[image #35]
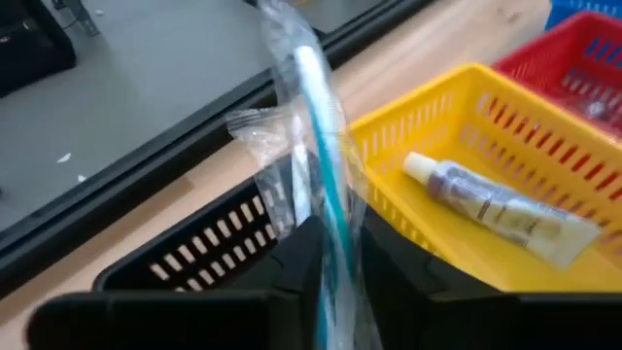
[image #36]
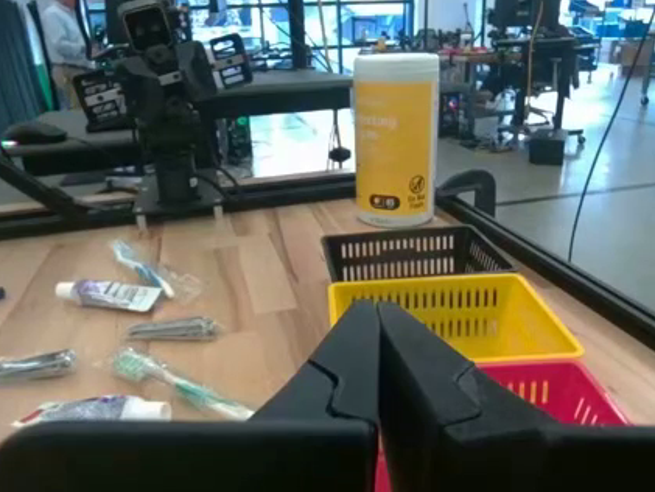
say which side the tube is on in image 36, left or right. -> Left.
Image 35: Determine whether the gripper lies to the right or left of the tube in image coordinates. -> Left.
